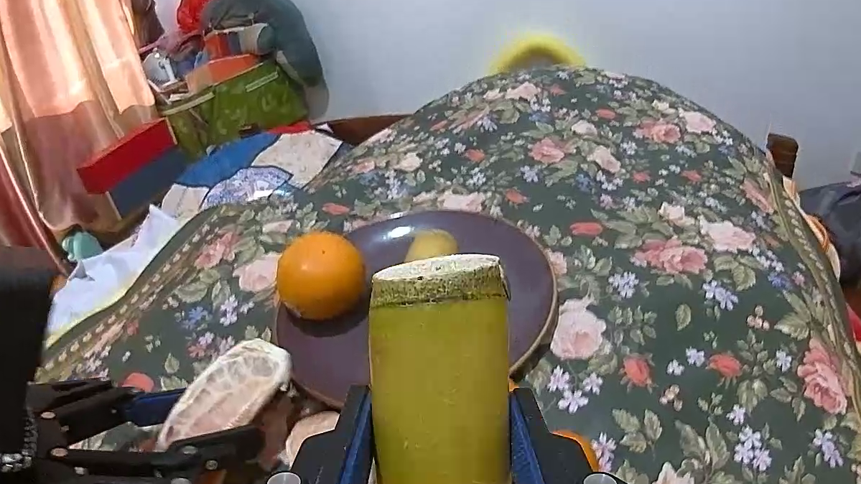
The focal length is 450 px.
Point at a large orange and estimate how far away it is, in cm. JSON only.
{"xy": [319, 268], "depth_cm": 28.7}
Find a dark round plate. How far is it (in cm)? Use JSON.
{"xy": [332, 353], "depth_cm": 28.7}
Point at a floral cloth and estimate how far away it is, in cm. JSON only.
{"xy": [710, 373], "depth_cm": 23.3}
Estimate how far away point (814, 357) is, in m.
0.23
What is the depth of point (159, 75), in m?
1.47
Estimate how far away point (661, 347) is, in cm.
25.2
